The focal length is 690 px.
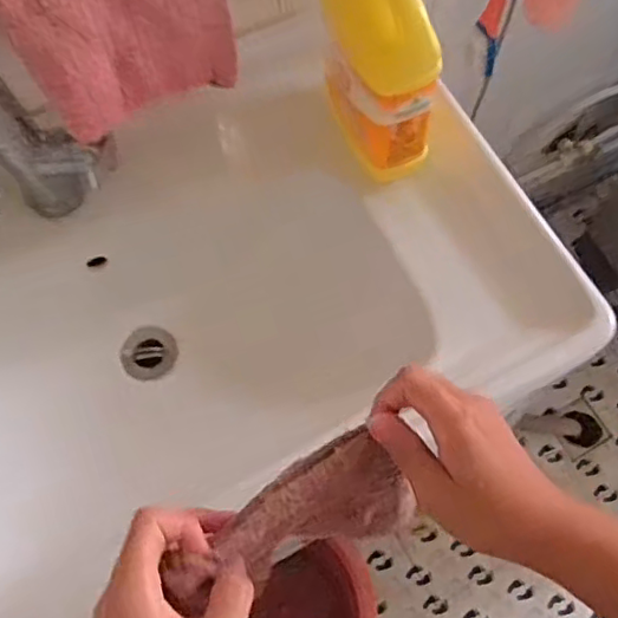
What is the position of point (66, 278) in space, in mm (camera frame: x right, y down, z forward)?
(-245, -31, 743)

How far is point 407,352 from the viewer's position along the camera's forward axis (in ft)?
2.696

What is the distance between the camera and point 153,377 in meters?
0.791

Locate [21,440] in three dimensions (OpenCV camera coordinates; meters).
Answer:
(-0.283, 0.132, 0.727)

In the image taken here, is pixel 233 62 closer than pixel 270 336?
Yes

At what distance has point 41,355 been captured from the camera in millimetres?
746

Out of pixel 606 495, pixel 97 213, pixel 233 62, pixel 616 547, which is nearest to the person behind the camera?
pixel 616 547

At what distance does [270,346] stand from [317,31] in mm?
352

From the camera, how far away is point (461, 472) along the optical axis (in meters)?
0.378

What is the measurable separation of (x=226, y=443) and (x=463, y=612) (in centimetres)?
63.3

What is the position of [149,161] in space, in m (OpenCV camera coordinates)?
(-0.158, -0.149, 0.727)

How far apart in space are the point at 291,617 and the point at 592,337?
2.641 feet

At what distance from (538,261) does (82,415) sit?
0.501 metres

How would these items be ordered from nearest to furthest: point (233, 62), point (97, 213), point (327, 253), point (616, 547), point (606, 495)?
point (616, 547) < point (233, 62) < point (97, 213) < point (327, 253) < point (606, 495)

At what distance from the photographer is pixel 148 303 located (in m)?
0.777

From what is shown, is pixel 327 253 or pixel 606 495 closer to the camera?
pixel 327 253

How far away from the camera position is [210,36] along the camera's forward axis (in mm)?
577

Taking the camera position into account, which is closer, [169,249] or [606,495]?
[169,249]

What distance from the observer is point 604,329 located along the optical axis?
1.986 ft

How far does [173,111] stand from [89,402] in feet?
1.046

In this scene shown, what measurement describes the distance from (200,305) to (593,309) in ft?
1.402

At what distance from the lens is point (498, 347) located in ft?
2.049

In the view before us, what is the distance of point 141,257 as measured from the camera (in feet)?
2.496
